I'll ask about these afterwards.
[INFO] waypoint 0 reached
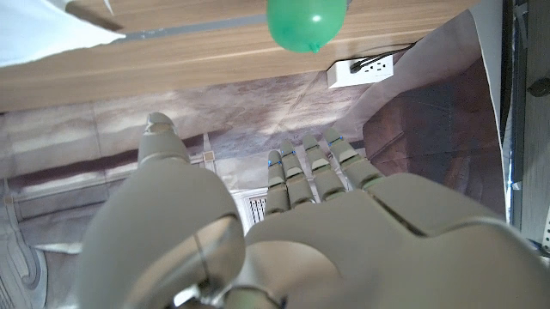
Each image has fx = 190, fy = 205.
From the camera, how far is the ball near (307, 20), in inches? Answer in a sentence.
From where the picture was taken, the ball near (307, 20) is about 6.1 inches away.

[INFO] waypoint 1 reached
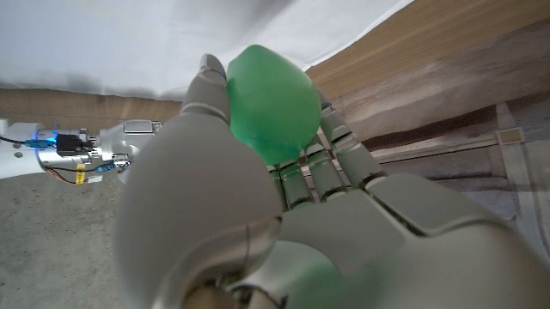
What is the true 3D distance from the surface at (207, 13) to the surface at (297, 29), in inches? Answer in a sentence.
The actual distance between the surface at (207, 13) and the surface at (297, 29) is close to 4.9 inches.

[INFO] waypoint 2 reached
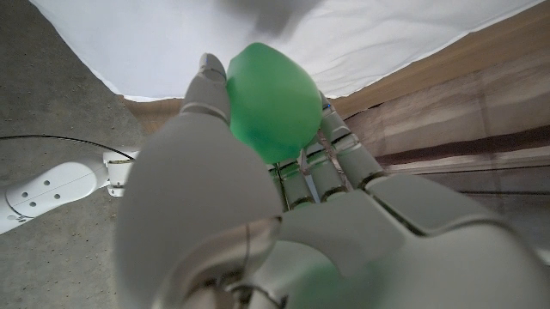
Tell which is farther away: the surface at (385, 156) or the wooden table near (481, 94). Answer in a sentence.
Of the surface at (385, 156) and the wooden table near (481, 94), the one with the larger depth is the surface at (385, 156).

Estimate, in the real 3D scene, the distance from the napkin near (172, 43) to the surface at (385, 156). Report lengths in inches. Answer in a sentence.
Taking depth into account, the napkin near (172, 43) and the surface at (385, 156) are 27.0 inches apart.

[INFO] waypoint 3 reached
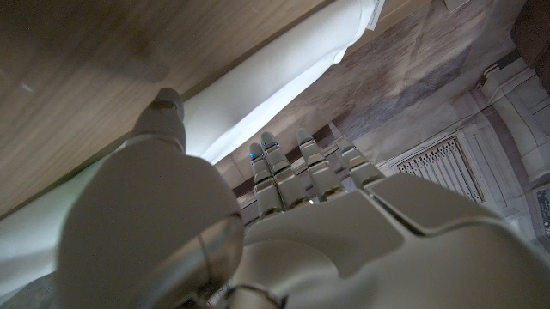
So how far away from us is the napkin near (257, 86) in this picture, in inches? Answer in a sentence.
The depth of the napkin near (257, 86) is 6.5 inches.

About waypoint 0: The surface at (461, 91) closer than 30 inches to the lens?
yes

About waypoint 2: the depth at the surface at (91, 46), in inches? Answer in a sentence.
Relative to the camera, the surface at (91, 46) sits at a depth of 8.4 inches.

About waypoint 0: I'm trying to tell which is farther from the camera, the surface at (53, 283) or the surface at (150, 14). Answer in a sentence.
Of the surface at (53, 283) and the surface at (150, 14), the one sitting further away is the surface at (53, 283).

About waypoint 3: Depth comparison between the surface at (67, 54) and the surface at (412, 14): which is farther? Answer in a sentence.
Between the surface at (67, 54) and the surface at (412, 14), the more distant from the lens is the surface at (412, 14).

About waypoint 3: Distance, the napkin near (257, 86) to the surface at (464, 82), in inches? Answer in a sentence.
The real-world distance between the napkin near (257, 86) and the surface at (464, 82) is approximately 22.3 inches.

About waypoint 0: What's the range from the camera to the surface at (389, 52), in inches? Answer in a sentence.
Measured from the camera, the surface at (389, 52) is 15.9 inches away.

